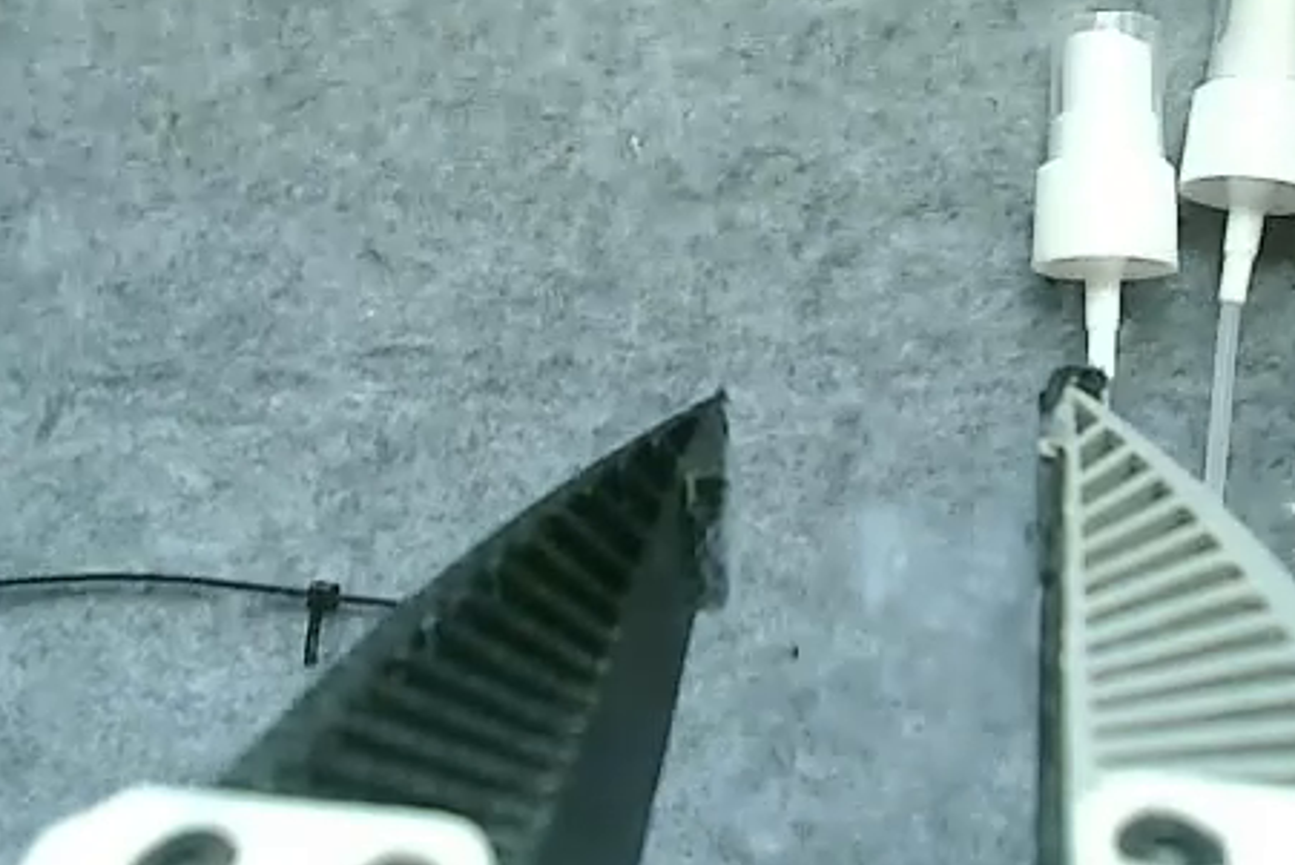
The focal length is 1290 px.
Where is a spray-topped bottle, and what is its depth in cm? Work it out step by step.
Location: (1104, 228)
Edge pixels: (1105, 12), (1105, 372)
Size in the image = 372 − 12 = 360 px
Real size ≈ 5.8 cm
Distance from the camera = focal length × real size ÷ size in the image = 1290 × 5.8 ÷ 360 = 20.8 cm
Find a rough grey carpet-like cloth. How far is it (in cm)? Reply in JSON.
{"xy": [440, 33], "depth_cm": 23.8}
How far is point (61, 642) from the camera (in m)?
0.232
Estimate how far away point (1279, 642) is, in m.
0.094
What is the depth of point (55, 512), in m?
0.235
